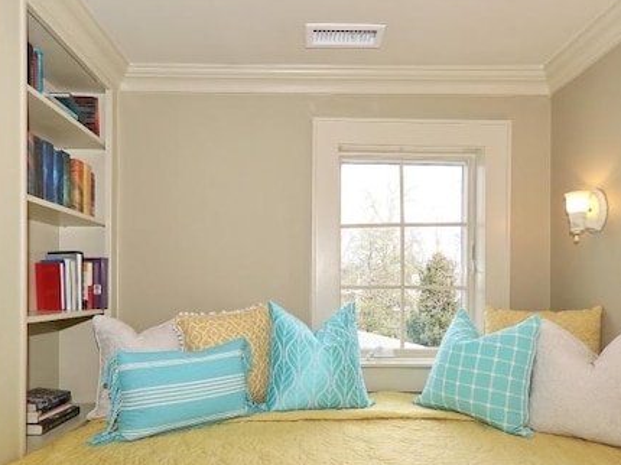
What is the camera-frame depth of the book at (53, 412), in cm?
203.2
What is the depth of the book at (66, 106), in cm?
232.4
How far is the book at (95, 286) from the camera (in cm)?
245.7
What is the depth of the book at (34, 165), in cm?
195.0
